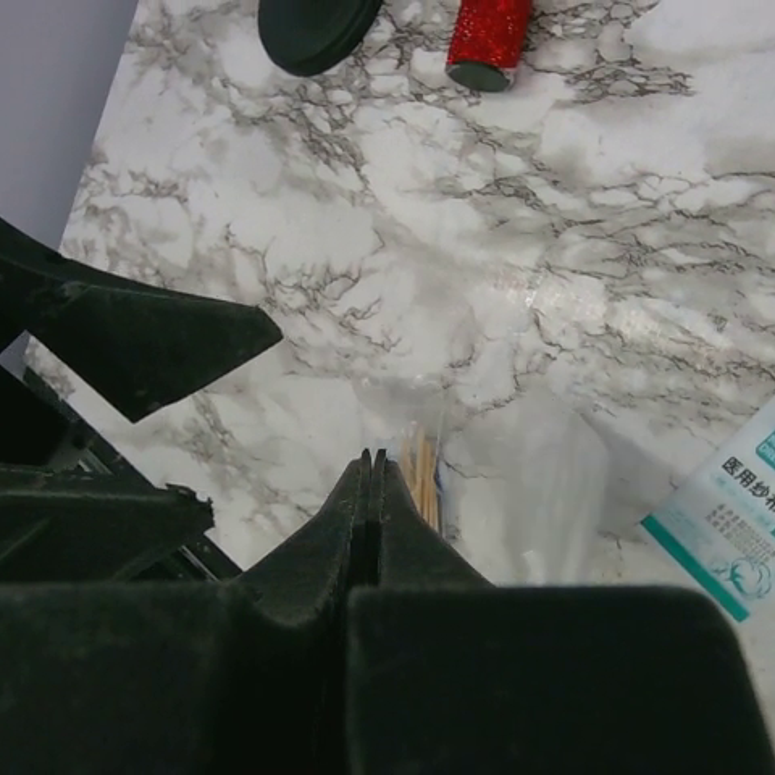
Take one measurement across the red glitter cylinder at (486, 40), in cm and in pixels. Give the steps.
True span ≈ 3.8 cm
Endpoints: (454, 33), (520, 49)
Apparent span = √((520 - 454)² + (49 - 33)²) = 68 px
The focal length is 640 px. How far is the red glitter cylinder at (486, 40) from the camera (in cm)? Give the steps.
Distance from the camera = focal length · true span / apparent span = 640 · 3.8 / 68 = 35.8 cm
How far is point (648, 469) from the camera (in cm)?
30.7
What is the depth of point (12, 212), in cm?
62.9
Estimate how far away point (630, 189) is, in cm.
32.5
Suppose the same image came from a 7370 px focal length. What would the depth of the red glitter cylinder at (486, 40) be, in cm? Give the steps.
Distance from the camera = focal length · true span / apparent span = 7370 · 3.8 / 68 = 411.9 cm
